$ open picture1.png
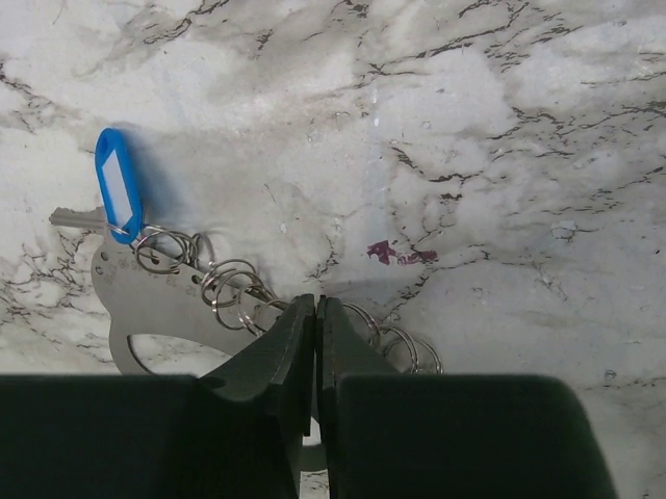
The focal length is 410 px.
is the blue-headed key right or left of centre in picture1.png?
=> left
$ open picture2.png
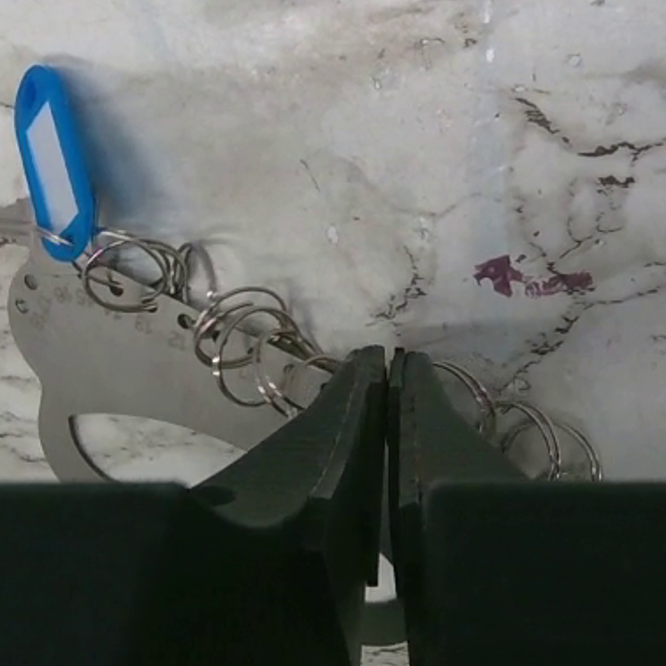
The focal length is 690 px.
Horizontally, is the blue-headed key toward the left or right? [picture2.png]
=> left
